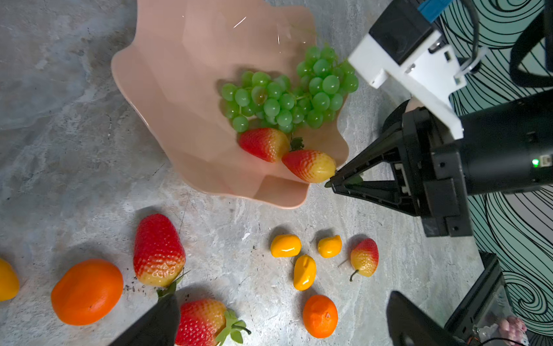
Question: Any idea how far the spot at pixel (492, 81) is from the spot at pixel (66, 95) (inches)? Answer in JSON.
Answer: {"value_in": 28.3}

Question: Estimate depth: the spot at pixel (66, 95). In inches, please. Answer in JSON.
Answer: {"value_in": 8.2}

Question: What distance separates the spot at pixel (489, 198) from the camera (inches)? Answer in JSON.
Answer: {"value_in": 20.0}

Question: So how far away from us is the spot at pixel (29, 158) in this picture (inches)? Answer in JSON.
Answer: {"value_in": 7.4}

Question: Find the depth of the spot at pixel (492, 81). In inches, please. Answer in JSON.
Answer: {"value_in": 18.1}

